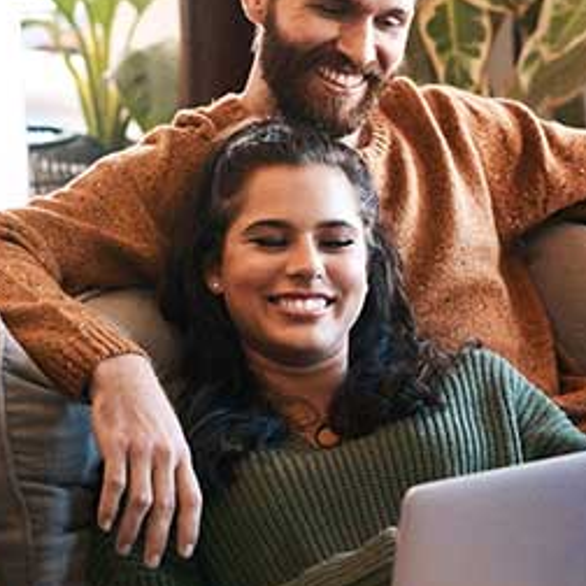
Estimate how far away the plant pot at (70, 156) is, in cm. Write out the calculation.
Opposite edges: (27, 150), (105, 150)
Physical size ≈ 16.4 cm
Size in pixels = 105 - 27 = 78 px
Focal length ≈ 1630 px
Distance from the camera = focal length * physical size / size in pixels = 1630 * 16.4 / 78 = 342.7 cm
